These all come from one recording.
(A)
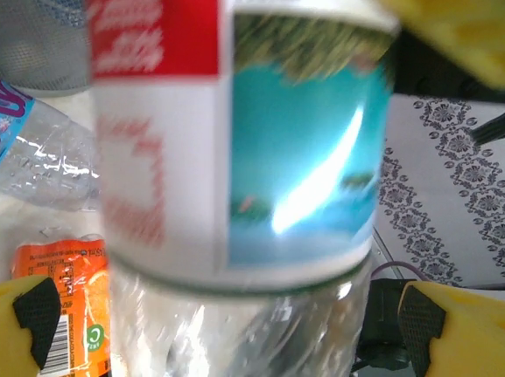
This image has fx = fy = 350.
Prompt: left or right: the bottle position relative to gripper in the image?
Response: left

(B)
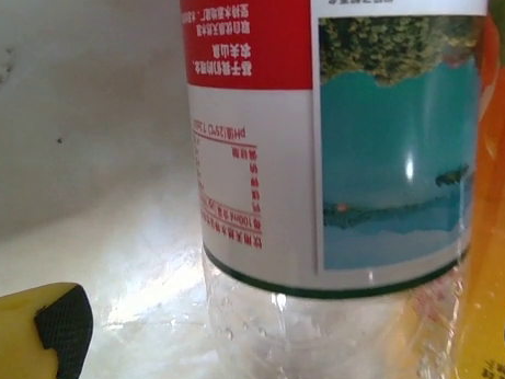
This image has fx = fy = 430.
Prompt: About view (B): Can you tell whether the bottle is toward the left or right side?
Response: right

